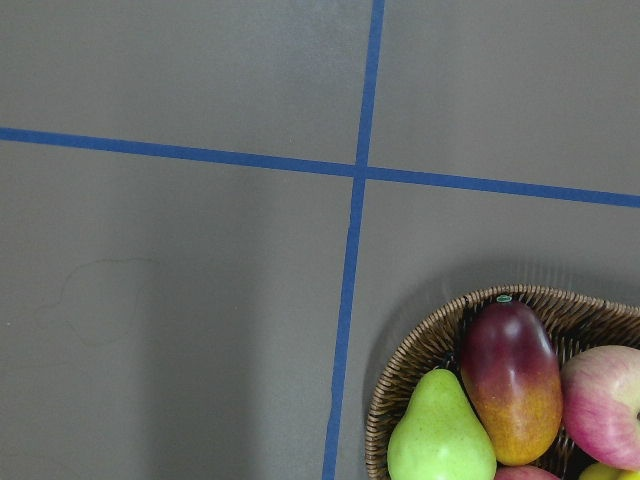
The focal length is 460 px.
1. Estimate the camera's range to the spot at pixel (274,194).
37.9 cm.
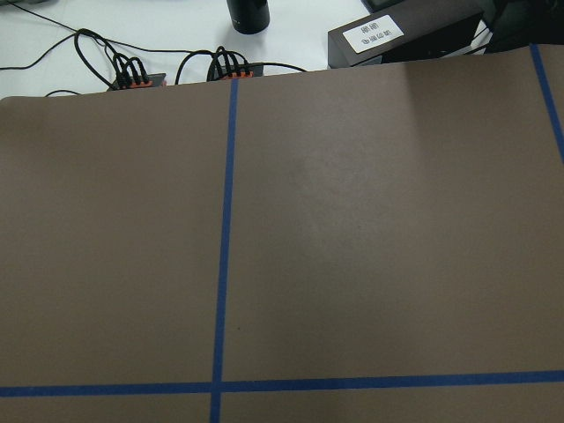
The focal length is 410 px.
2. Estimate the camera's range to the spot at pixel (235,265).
46.2 cm.
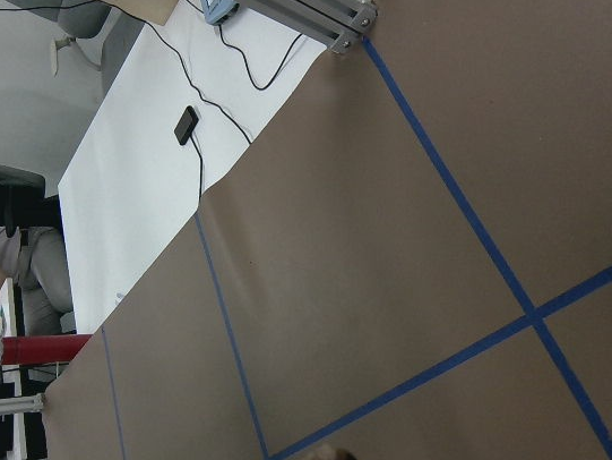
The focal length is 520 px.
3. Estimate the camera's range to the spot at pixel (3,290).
200.6 cm.
